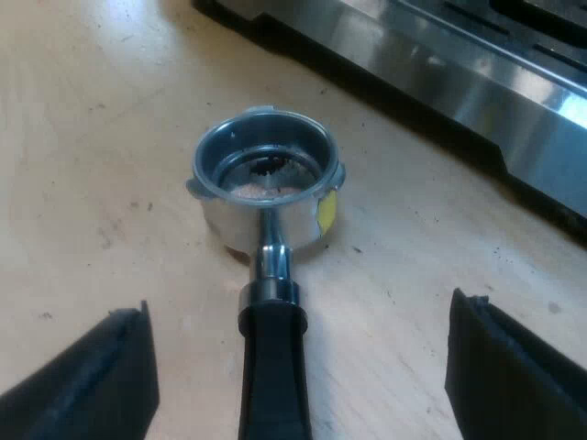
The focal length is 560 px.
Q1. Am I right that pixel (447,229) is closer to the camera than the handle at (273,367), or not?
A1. no

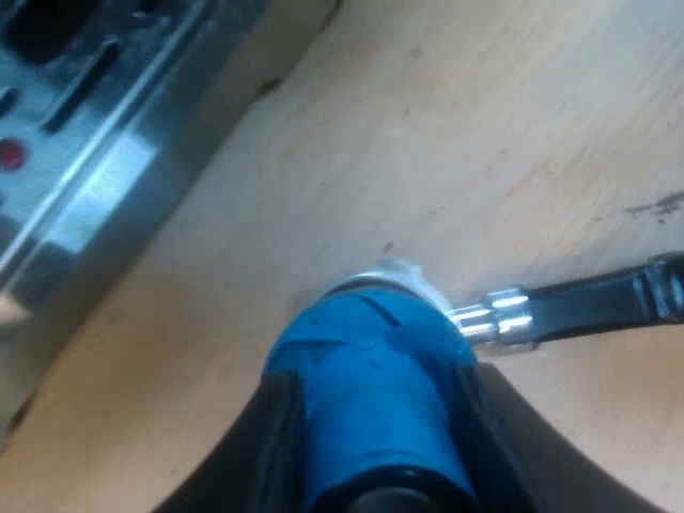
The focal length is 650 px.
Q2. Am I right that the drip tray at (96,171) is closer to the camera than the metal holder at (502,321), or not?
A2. yes

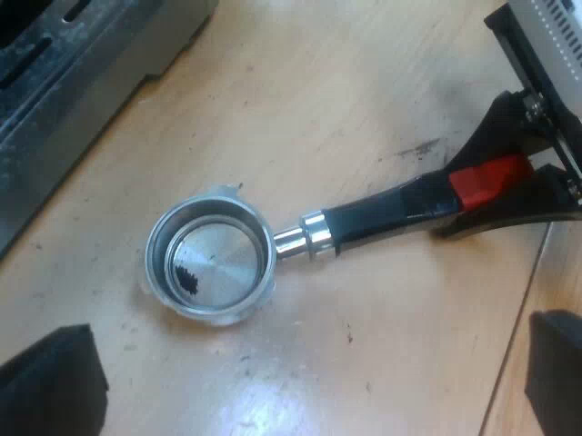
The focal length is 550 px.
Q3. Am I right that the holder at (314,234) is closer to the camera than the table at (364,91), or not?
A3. yes

